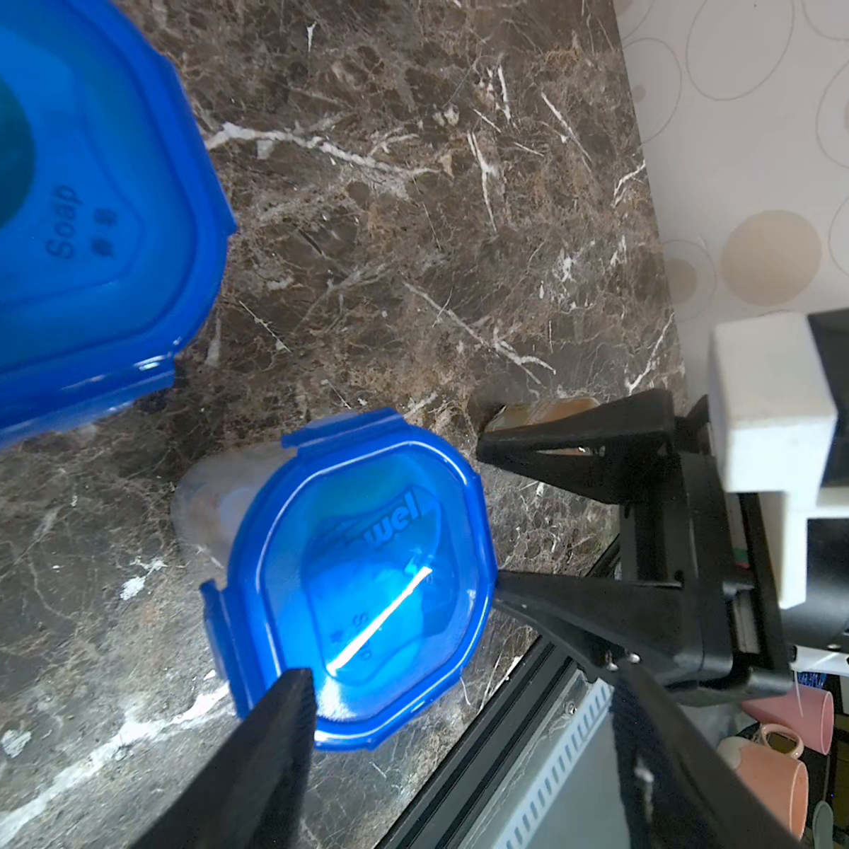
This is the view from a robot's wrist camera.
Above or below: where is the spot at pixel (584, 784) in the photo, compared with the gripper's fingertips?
In the photo, the spot at pixel (584, 784) is below the gripper's fingertips.
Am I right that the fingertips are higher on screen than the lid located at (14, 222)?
No.
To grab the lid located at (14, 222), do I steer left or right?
Left, no doubt.
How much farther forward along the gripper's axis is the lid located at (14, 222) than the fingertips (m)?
I'd say 0.029m.
